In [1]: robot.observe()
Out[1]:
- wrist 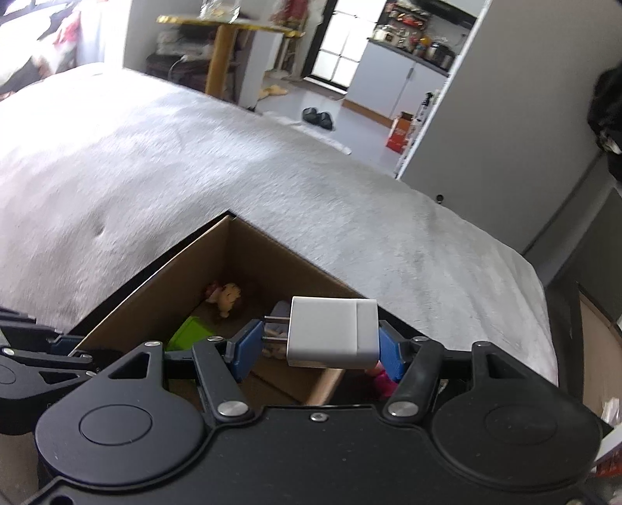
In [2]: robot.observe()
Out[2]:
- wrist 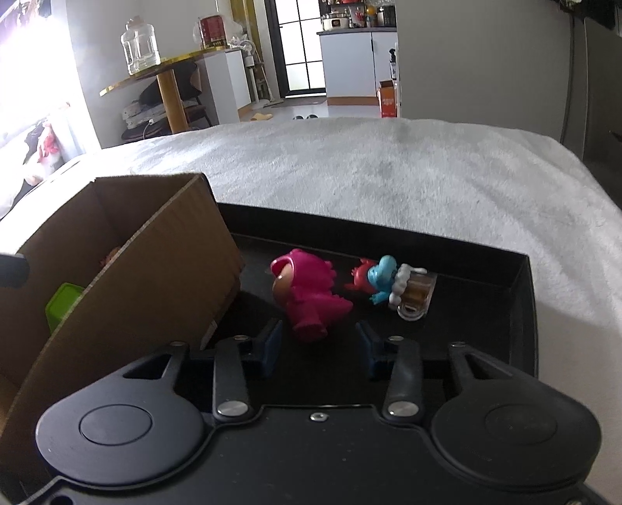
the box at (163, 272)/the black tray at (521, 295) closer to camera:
box
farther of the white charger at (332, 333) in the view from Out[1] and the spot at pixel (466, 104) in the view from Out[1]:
spot at pixel (466, 104) in the view from Out[1]
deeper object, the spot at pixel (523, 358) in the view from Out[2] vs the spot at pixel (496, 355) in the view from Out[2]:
spot at pixel (496, 355) in the view from Out[2]
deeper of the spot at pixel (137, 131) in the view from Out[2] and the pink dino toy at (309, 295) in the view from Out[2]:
spot at pixel (137, 131) in the view from Out[2]
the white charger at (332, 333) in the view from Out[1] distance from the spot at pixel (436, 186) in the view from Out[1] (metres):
1.63
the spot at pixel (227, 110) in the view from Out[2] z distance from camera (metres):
1.74
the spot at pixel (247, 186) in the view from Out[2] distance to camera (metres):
0.38
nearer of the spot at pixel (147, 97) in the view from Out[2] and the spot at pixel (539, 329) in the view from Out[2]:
spot at pixel (539, 329) in the view from Out[2]
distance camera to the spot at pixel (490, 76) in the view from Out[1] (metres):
1.06
